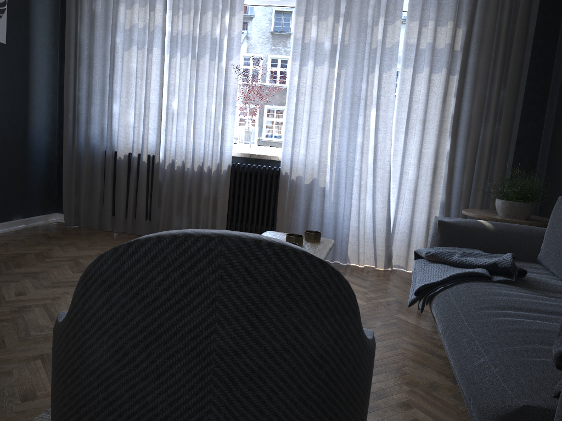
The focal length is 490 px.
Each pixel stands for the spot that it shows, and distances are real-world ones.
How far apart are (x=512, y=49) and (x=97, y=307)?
151 inches

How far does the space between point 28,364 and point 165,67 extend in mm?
2955

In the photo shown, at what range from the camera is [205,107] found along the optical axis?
4192 millimetres

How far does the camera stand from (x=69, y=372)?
788 millimetres

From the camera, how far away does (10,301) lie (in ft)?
8.32

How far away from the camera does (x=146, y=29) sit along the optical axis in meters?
4.24

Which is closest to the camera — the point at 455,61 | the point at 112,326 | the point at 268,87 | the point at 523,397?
the point at 112,326

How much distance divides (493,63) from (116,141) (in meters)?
3.23

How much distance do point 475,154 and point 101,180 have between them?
3.24m

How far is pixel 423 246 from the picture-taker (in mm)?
3994

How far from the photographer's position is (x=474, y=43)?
12.2 ft

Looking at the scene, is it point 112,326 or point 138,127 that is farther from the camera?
point 138,127

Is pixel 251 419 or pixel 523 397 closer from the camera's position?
pixel 251 419

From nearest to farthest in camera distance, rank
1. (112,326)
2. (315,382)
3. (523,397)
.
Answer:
(112,326)
(315,382)
(523,397)

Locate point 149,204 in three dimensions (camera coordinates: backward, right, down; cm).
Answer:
(-443, -120, -13)

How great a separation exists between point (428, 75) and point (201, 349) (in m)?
3.63

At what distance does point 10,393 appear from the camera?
5.53ft

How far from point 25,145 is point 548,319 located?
4.20 meters

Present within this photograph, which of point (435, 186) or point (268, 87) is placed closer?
point (435, 186)

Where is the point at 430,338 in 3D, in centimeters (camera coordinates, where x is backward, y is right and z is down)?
(-256, 78, 63)

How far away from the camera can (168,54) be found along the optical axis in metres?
4.17

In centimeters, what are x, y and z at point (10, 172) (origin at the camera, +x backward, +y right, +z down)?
(-412, -229, -38)

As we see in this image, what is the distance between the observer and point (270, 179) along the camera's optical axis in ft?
13.9
